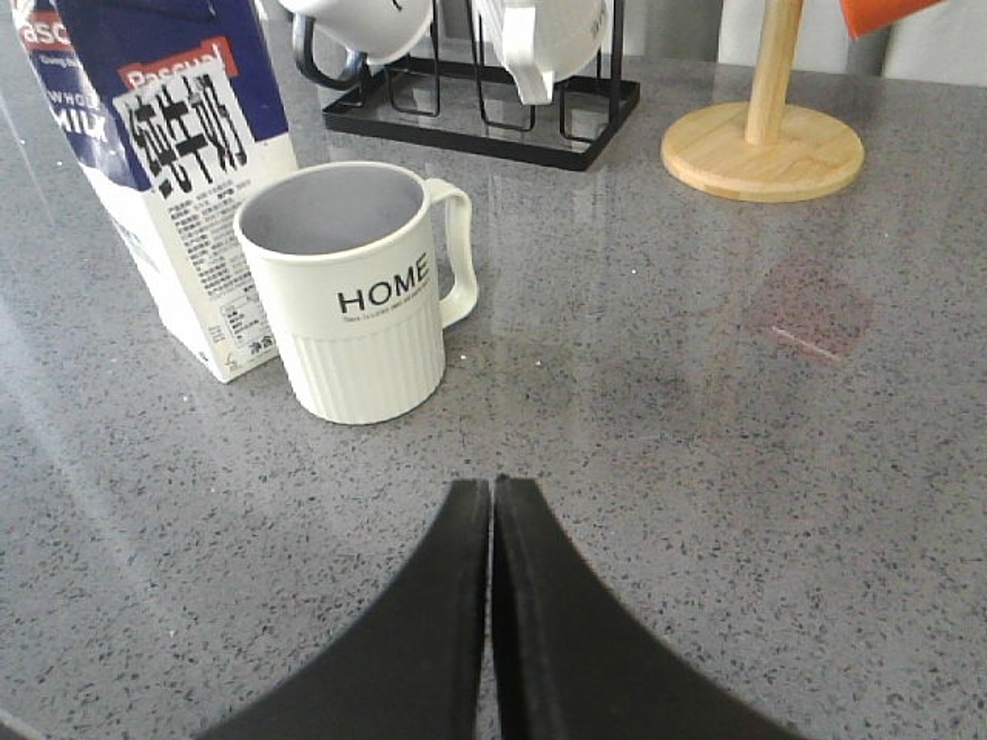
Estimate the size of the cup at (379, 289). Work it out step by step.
True size ≈ 12.1 cm
Endpoints: (333, 163), (420, 402)
Apparent size = √((420 - 333)² + (402 - 163)²) = 254 px
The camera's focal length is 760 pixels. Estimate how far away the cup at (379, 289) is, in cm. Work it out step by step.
Depth = focal length · true size / apparent size = 760 · 12.1 / 254 = 36.2 cm
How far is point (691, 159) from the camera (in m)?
0.514
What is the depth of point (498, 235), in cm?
47.7
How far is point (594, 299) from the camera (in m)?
0.420
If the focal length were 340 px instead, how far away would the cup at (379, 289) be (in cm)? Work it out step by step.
Depth = focal length · true size / apparent size = 340 · 12.1 / 254 = 16.2 cm
